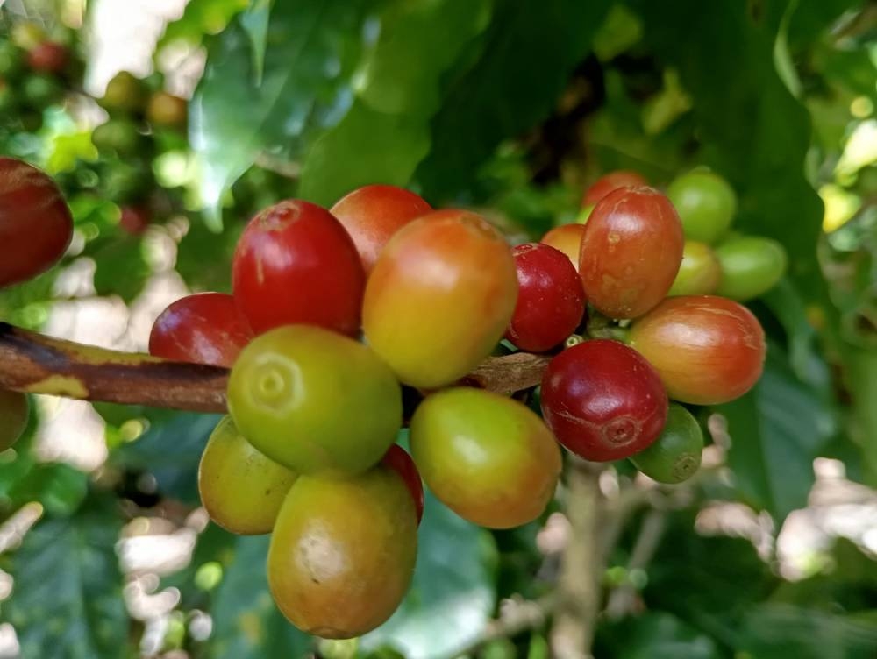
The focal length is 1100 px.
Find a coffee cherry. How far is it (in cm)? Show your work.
Pixel: (439, 298)
Edge pixels: (404, 380), (474, 216)
Apparent span = sqrt((474 - 404)^2 + (380 - 216)^2) = 178 px
Real span: about 1.6 cm
Distance = focal length * real span / apparent span = 1100 * 1.6 / 178 = 9.9 cm
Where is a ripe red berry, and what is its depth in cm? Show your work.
Pixel: (702, 348)
Edge pixels: (632, 325), (762, 367)
Apparent span = sqrt((762 - 632)^2 + (367 - 325)^2) = 137 px
Real span: about 1.5 cm
Distance = focal length * real span / apparent span = 1100 * 1.5 / 137 = 12.0 cm
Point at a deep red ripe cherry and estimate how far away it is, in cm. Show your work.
Pixel: (298, 271)
Edge pixels: (245, 229), (358, 320)
Apparent span = sqrt((358 - 245)^2 + (320 - 229)^2) = 145 px
Real span: about 1.3 cm
Distance = focal length * real span / apparent span = 1100 * 1.3 / 145 = 9.9 cm
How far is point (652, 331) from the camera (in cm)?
12.3
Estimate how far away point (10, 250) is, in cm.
10.3
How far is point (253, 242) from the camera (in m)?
0.102
